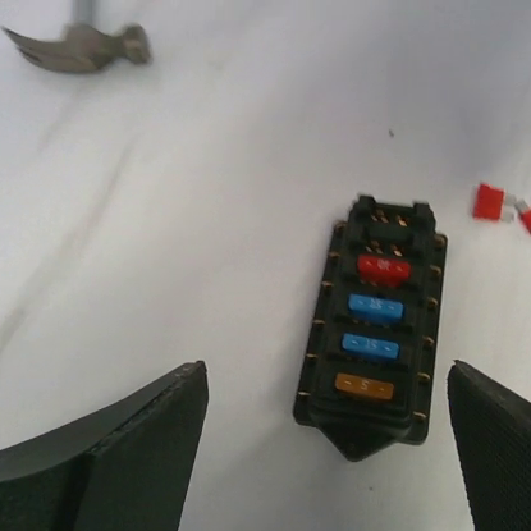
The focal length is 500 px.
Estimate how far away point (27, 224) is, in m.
0.243
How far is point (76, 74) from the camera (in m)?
0.289
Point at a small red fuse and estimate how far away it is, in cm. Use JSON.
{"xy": [493, 204], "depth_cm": 23.8}
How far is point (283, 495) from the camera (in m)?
0.186
